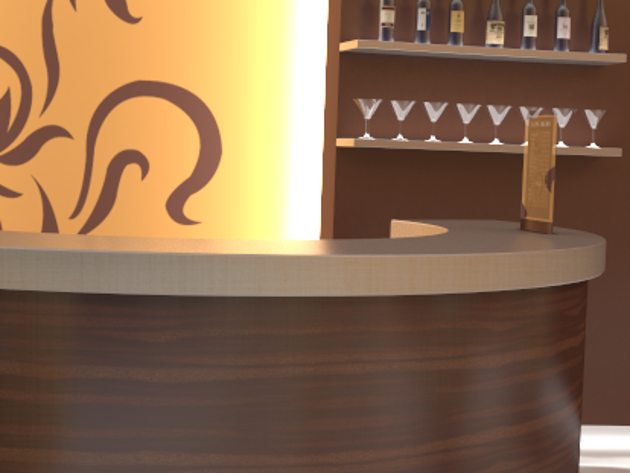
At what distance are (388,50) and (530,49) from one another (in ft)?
2.19

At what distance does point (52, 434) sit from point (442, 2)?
3490 millimetres

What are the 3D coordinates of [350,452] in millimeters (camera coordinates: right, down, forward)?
(89, 535, 3343)

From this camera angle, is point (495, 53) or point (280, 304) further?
point (495, 53)

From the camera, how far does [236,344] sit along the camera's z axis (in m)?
3.22

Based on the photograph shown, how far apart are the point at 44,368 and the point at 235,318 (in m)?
0.46

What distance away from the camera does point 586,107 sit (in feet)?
20.6

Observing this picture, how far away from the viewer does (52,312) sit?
3.19 m

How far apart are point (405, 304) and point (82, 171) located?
10.6 feet

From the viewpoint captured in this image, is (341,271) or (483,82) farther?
(483,82)

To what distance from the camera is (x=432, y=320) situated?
11.3 feet

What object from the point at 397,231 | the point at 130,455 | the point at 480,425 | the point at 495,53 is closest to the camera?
the point at 130,455

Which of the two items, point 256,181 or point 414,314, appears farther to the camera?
point 256,181

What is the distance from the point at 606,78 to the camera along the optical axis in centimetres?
627

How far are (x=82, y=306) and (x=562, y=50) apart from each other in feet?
11.4

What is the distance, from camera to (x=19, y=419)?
3212 mm

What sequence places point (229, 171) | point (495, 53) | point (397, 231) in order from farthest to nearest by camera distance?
point (229, 171) → point (495, 53) → point (397, 231)

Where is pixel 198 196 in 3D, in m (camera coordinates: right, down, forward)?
(-0.56, -0.19, 6.57)

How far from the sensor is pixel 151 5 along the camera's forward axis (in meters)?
6.40

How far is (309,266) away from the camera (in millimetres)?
3210

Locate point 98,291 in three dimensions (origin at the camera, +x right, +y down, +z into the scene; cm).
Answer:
(-50, 13, 313)

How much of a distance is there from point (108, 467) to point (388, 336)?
2.47 feet

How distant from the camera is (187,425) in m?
3.21
